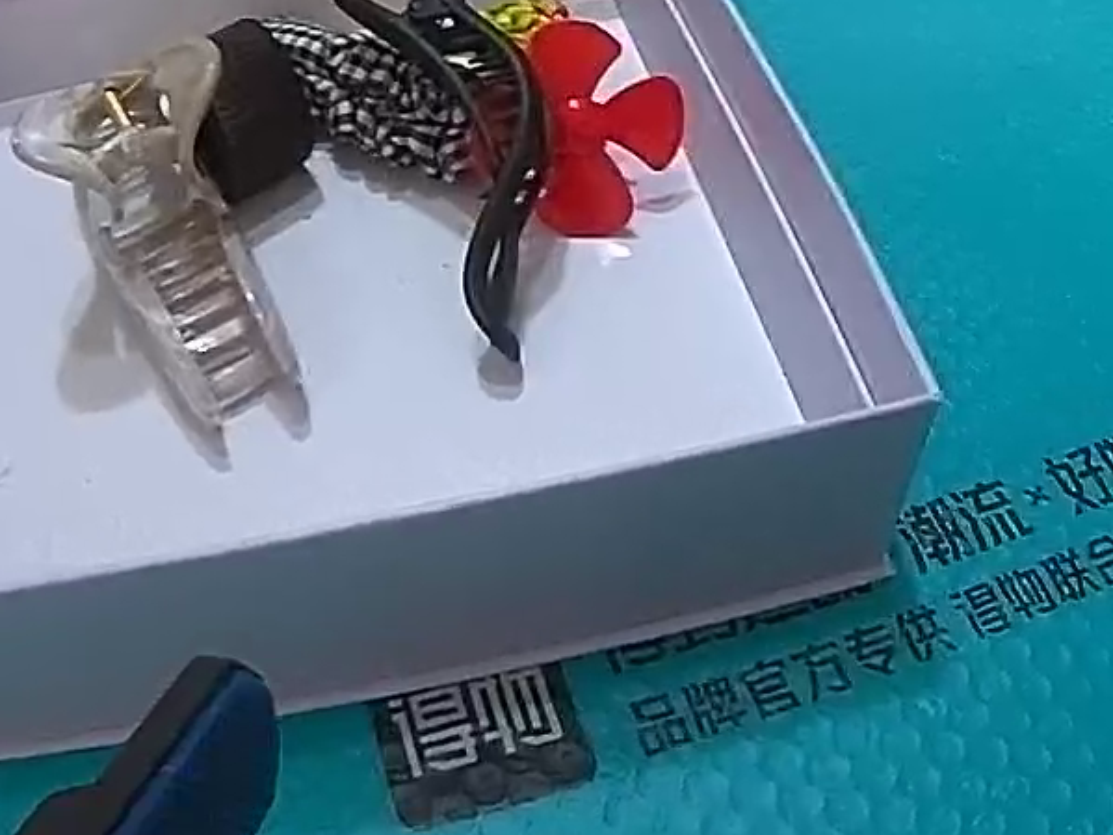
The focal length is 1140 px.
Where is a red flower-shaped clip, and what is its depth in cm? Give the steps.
Location: (589, 201)
Endpoints: (602, 26), (614, 234)
Size in the image = √((614 - 602)² + (234 - 26)²) = 208 px
Real size ≈ 5.3 cm
Depth = focal length · real size / size in the image = 1140 · 5.3 / 208 = 29.0 cm
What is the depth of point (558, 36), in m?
0.274
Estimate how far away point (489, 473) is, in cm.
23.9
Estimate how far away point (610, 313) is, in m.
0.271
